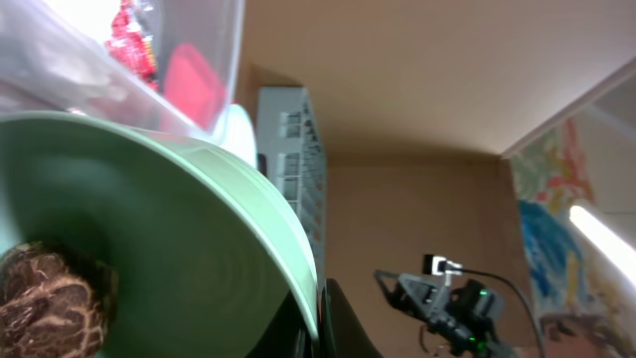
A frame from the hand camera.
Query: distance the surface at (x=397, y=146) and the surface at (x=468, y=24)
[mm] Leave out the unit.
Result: 516
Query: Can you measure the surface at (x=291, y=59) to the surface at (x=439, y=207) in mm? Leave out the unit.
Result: 759
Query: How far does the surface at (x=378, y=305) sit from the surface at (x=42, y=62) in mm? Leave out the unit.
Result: 1082
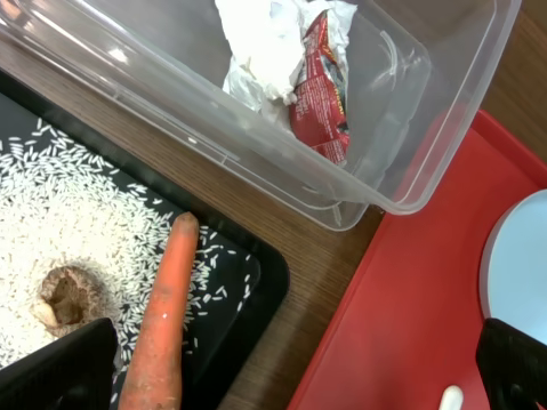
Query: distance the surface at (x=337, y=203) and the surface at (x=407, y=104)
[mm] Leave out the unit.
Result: 112
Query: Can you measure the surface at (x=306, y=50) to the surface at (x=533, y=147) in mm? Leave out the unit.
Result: 289
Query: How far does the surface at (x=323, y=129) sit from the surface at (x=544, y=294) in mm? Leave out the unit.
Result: 309
